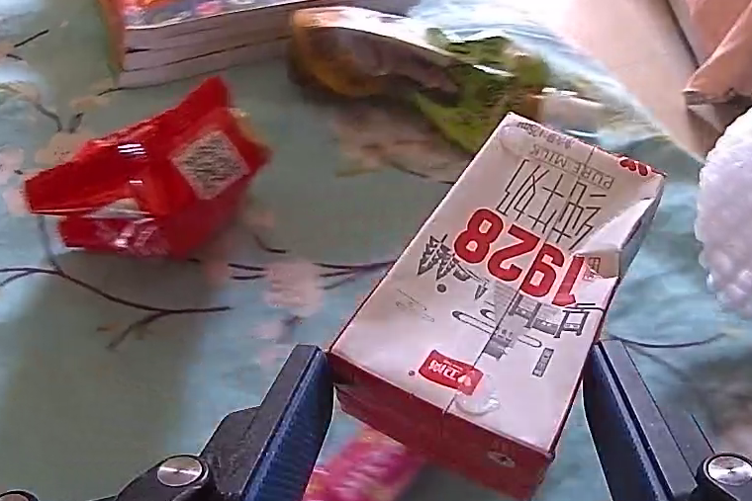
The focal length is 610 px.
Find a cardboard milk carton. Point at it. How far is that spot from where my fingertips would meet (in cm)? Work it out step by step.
Where the fingertips would meet: pixel (451, 361), depth ≈ 13.1 cm
Cardboard milk carton: pixel (513, 293), depth ≈ 12.5 cm
Ahead = object depth - fingertip depth = 12.5 - 13.1 = -0.6 cm
Right of the fingertips ≈ 1.3 cm
Down from the fingertips ≈ -1.6 cm
Straight-line distance = sqrt(ahead^2 + right^2 + down^2) = sqrt((-0.6)^2 + 1.3^2 + (-1.6)^2) = 2.1 cm
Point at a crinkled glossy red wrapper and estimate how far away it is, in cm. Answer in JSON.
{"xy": [146, 185], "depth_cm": 16.2}
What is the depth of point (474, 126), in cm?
26.4
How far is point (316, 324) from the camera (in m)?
0.190
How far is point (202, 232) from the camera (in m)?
0.183
